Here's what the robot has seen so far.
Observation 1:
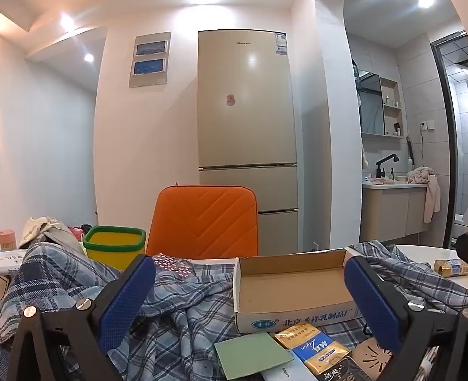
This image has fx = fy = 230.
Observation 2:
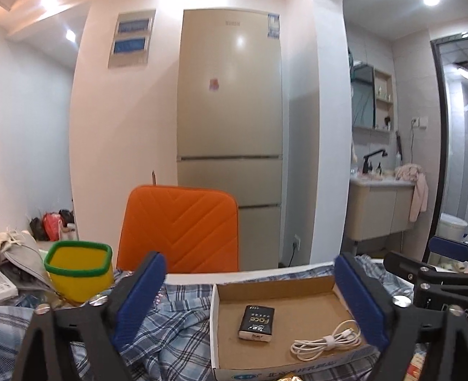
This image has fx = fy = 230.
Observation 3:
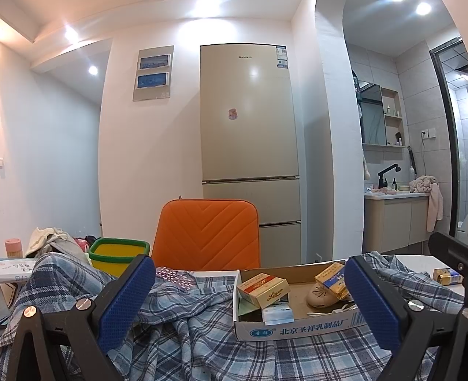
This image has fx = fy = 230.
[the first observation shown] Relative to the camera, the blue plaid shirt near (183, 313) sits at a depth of 289 millimetres.
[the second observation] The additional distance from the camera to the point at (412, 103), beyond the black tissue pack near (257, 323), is 1202 millimetres.
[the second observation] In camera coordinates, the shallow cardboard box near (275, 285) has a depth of 377 millimetres.
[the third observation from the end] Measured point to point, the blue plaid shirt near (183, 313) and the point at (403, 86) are 2597 millimetres apart.
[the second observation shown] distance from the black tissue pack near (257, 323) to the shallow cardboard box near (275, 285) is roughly 95 millimetres
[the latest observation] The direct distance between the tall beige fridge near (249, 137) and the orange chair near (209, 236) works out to 670 millimetres.
